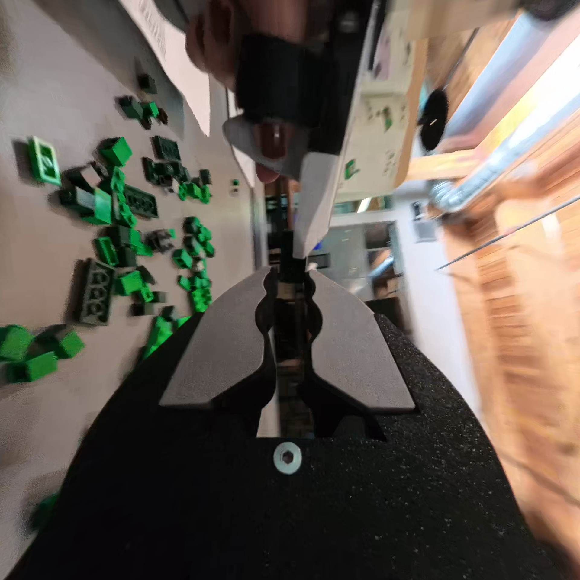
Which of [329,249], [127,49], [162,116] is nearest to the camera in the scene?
[127,49]

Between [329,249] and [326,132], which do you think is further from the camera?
[329,249]

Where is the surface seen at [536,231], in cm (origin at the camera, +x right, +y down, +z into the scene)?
(260.7, -62.2, 257.5)

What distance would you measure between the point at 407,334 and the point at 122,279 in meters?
4.274

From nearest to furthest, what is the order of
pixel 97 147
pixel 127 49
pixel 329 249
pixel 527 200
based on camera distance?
pixel 97 147
pixel 127 49
pixel 527 200
pixel 329 249

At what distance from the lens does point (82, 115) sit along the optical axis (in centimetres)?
12.6

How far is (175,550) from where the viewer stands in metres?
0.038

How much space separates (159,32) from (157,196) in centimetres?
10.2

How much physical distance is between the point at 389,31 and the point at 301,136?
54.1 centimetres

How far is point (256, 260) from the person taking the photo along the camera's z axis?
21.67 inches

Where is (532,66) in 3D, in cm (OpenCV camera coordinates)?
(202.5, -187.3, 203.5)

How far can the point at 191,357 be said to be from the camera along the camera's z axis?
76 millimetres

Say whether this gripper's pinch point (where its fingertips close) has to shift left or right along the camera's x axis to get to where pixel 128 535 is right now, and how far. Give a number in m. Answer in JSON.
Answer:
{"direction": "left", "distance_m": 0.027}

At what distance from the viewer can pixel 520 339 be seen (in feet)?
10.155

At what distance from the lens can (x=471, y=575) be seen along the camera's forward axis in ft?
0.119

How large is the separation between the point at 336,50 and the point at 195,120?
253mm

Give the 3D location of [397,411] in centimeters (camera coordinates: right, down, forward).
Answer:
(2.7, 3.1, 6.2)

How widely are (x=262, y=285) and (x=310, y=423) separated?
4.161 m

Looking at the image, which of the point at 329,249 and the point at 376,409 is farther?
the point at 329,249

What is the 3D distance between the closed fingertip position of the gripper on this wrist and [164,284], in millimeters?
108

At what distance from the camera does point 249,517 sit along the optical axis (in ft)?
0.136

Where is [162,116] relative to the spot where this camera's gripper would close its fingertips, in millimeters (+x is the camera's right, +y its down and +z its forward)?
(-103, -129, 52)

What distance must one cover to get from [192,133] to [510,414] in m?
4.785

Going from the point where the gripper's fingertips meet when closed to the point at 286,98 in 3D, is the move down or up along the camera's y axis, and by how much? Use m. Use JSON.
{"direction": "up", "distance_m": 0.064}

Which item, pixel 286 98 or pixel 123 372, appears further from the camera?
pixel 123 372

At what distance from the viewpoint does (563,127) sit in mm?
1764

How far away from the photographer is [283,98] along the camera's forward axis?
3.69 inches
